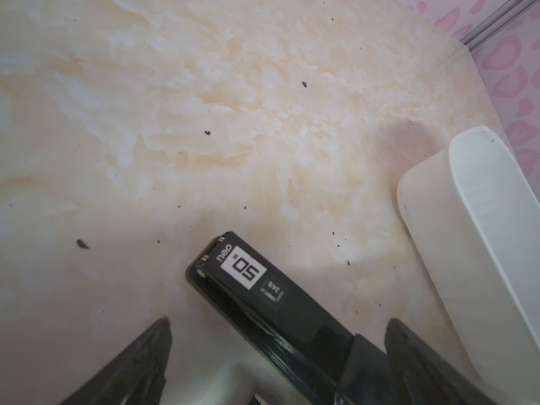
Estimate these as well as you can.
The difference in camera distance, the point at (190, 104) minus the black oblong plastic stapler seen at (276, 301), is 5.9 cm.
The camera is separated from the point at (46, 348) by 10.4 cm.
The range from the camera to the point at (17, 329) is 10.2 cm.
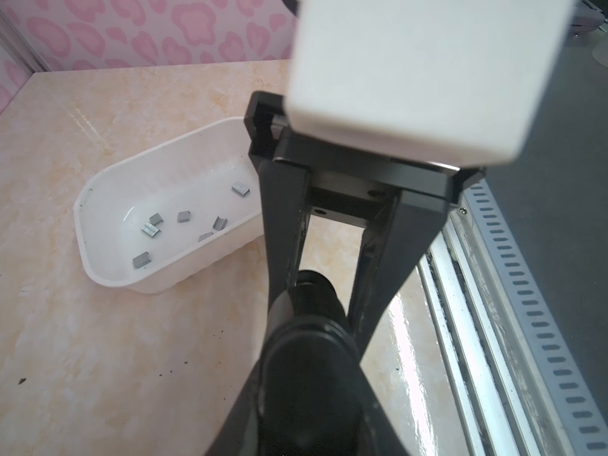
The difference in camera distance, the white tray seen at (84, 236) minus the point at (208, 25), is -27.3 cm.
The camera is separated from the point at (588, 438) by 23.5 cm.
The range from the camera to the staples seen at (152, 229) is 34.7 cm.
